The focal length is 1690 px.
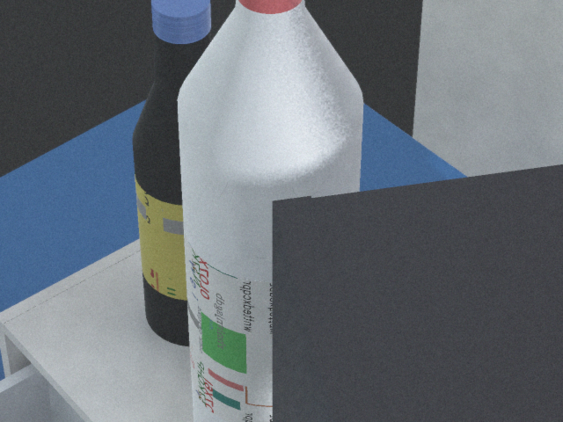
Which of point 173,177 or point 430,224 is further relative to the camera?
point 173,177

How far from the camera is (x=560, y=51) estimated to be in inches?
59.71

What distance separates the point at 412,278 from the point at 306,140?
28.5cm

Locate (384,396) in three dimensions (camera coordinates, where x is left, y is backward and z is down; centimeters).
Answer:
(-2.8, -45.7, 5.0)

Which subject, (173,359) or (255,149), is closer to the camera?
(255,149)

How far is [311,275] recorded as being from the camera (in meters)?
0.488

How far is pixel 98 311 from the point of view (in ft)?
3.337

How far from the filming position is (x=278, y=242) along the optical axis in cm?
51.0

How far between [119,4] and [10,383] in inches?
82.80

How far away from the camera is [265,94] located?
0.759 m

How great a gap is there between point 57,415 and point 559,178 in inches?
23.60

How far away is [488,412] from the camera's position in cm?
45.2

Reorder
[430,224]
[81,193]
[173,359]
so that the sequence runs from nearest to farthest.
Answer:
[430,224] → [173,359] → [81,193]

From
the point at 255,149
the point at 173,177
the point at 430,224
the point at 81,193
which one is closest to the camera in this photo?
the point at 430,224

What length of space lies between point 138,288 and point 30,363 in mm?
85

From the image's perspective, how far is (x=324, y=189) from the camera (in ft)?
2.589

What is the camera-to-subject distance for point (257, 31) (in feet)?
2.465

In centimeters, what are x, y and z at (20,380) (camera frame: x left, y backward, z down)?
(15.9, -102.8, 10.3)

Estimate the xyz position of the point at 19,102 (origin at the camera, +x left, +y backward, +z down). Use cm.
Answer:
(44.4, -287.0, -18.4)

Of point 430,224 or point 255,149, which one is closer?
point 430,224

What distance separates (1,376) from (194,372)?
327 millimetres

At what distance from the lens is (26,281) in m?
1.264

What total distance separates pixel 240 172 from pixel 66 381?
0.843ft
